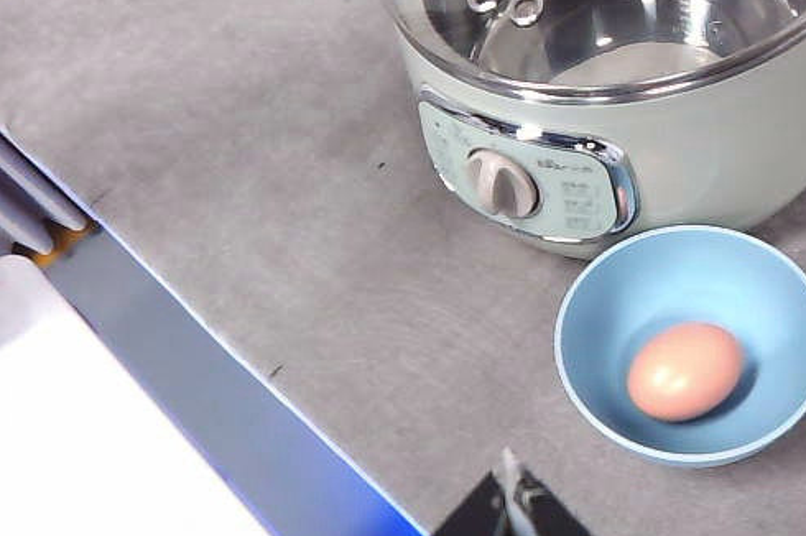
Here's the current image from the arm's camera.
Q: Imagine wiping the image blank with a sideways stroke beginning at the left border. Does the lid vanish ahead of the centre point?
A: no
Q: If the robot kept only the left half of the image, would the lid still be visible?
A: no
Q: For a narrow frame that holds only half the photo, right or left, which half should go in so the egg at (686, 370) is excluded?
A: left
